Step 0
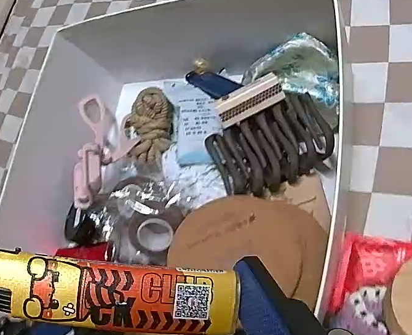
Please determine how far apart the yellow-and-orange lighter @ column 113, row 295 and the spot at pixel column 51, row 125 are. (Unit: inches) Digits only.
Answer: 10.7
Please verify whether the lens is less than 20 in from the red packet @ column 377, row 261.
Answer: yep
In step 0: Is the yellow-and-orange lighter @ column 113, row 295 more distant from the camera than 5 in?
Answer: nope
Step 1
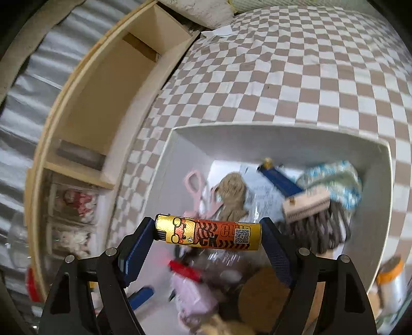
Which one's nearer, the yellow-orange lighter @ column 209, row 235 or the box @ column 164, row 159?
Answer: yellow-orange lighter
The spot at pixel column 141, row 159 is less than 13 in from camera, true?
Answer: nope
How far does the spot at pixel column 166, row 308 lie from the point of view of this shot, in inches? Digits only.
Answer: 8.5
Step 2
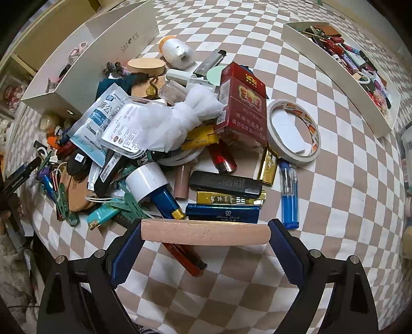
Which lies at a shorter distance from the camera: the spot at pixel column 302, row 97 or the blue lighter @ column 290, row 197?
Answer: blue lighter @ column 290, row 197
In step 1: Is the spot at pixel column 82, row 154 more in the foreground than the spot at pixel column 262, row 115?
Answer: nope
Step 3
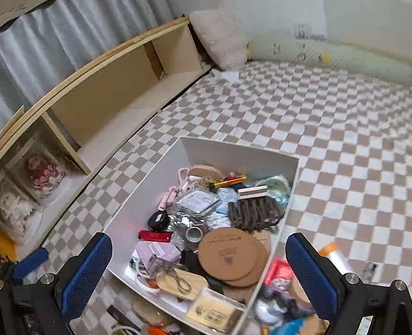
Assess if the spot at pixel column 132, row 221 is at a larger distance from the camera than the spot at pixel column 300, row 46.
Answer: nope
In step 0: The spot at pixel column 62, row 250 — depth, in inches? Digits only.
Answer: 13.6
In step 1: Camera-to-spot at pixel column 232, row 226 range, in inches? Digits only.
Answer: 4.2
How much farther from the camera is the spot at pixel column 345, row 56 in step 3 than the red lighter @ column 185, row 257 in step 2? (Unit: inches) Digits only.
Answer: 20.0
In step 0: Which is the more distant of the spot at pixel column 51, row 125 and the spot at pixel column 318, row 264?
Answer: spot at pixel column 51, row 125
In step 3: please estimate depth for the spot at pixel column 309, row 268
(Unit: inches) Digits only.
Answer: 3.2
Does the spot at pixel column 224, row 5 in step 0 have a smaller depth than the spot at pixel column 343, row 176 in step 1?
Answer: nope
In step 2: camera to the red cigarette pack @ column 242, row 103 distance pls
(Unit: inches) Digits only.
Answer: 5.5
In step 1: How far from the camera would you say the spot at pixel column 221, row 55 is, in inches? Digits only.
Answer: 14.7
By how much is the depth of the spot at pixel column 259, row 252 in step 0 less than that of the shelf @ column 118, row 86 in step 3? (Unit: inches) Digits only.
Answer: 22.9
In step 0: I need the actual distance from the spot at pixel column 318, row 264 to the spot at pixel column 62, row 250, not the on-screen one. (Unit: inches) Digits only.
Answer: 9.4
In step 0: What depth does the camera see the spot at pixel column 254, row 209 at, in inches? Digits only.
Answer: 10.8
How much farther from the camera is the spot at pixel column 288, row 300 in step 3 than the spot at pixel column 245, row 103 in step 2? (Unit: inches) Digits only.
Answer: 3.2
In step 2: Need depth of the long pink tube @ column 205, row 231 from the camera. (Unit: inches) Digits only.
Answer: 4.0
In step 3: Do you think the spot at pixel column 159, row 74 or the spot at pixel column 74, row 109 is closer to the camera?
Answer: spot at pixel column 74, row 109
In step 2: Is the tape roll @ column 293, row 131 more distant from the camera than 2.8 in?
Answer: yep
